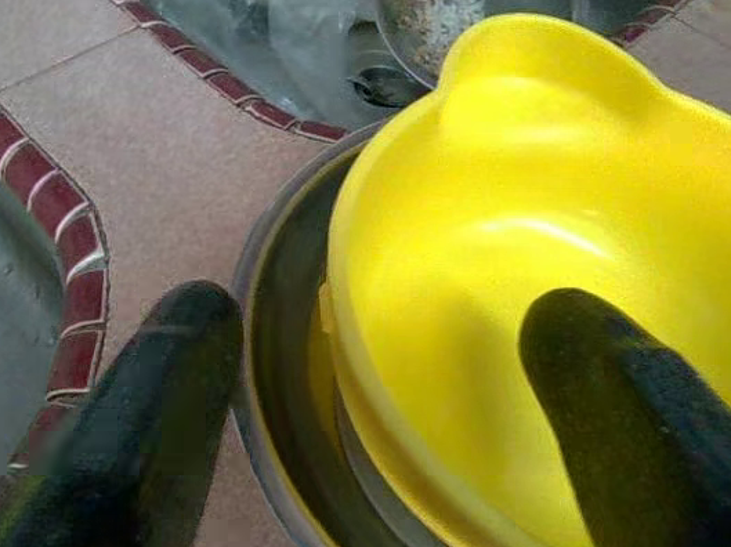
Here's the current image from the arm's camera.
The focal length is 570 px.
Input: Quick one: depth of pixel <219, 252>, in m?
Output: Around 0.176 m.
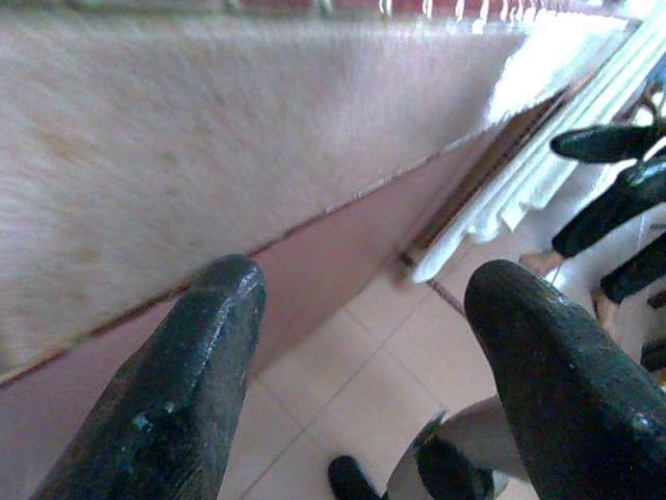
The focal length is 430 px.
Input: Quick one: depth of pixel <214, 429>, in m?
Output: Around 0.067 m.
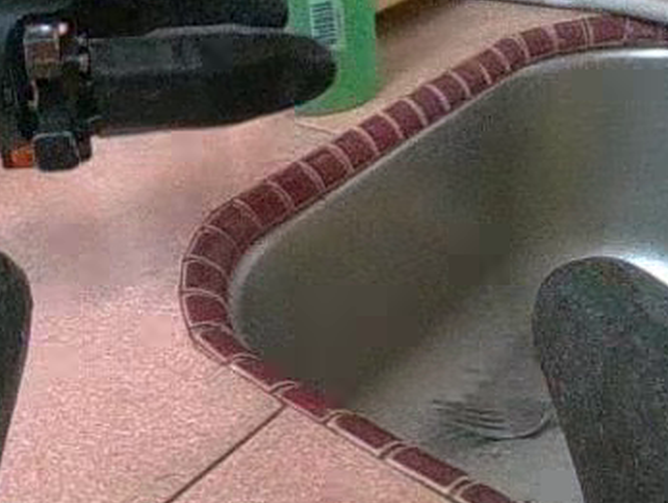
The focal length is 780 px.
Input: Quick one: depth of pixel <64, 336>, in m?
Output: Around 0.258 m.
